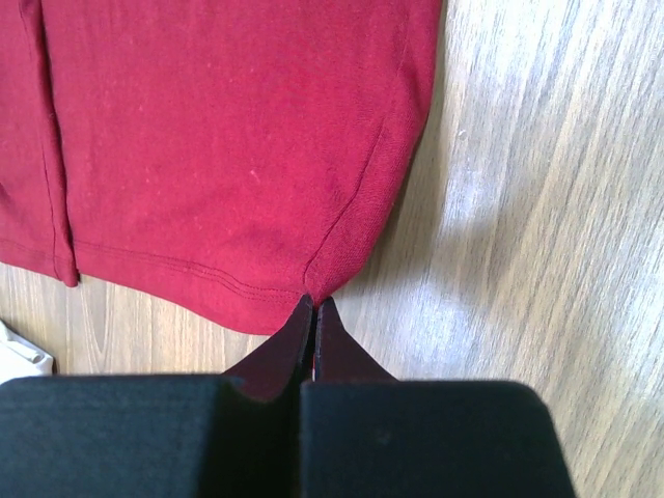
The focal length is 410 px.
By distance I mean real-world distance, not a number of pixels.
<question>Tell me the distance between the spot at pixel (430, 91) and the spot at pixel (311, 109).</question>
<answer>5.7 centimeters.</answer>
<question>What distance is there between the spot at pixel (111, 242) and the spot at pixel (230, 412)?</question>
<answer>30.5 centimeters.</answer>
<question>Which of the spot at pixel (1, 324) or the spot at pixel (111, 242) is the shorter distance from the camera?</question>
<answer>The spot at pixel (111, 242).</answer>
